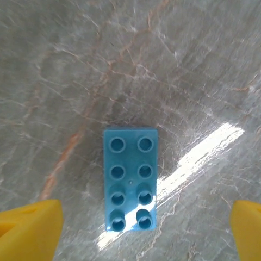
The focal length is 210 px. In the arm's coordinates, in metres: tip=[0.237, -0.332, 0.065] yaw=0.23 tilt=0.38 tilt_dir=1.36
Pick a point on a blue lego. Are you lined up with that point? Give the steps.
Blue lego: pixel (129, 179)
Where the gripper would land: (136, 182)
Offset right in the picture ≈ -0.003 m
Offset up in the picture ≈ 0.003 m
Picture right, in the arm's axes = (cos(yaw), sin(yaw)) = (cos(0.23), sin(0.23)) = (0.974, 0.228)
Picture up, in the arm's axes = (-sin(yaw), cos(yaw)) = (-0.228, 0.974)
Move = offset right × picture right + offset up × picture up = -0.003 × (0.974, 0.228) + 0.003 × (-0.228, 0.974) = (-0.004, 0.002) m
Target = tip + move = (0.237, -0.332) + (-0.004, 0.002) = (0.233, -0.330) m
Length of the move = √((-0.004)² + 0.002²) = 0.004 m
Lined up (within 0.02 m)? 0.004 < 0.02, so yes
